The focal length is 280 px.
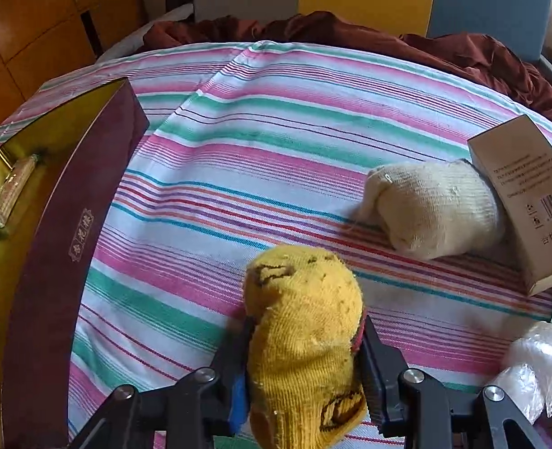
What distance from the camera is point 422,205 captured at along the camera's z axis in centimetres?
11.2

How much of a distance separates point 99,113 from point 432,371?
25.7 centimetres

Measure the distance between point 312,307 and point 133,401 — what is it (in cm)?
6.5

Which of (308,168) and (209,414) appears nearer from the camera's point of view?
(209,414)

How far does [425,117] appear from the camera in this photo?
0.672ft

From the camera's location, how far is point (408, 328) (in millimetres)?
117

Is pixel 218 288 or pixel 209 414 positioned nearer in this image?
pixel 209 414

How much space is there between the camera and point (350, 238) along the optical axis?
147mm

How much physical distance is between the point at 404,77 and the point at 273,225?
0.226 meters

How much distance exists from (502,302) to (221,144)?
215mm

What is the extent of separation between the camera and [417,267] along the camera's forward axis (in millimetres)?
134

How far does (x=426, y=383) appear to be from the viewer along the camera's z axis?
0.063m

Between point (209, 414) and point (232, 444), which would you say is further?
point (232, 444)

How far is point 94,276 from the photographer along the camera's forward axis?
0.151 metres

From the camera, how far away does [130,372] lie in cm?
11.5

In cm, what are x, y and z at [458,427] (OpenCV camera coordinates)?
(5.3, 6.0, 5.2)

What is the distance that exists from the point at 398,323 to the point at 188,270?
11.2cm

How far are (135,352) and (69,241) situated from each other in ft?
0.255

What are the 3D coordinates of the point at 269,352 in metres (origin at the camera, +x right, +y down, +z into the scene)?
(-0.003, 0.040, 0.081)

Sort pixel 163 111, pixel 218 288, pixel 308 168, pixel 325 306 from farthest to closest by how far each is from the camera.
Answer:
pixel 163 111, pixel 308 168, pixel 218 288, pixel 325 306

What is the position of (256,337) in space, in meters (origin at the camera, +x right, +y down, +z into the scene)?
(-0.007, 0.037, 0.086)

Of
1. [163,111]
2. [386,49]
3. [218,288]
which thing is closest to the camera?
[218,288]

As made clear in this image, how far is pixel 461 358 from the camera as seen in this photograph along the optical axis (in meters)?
0.104
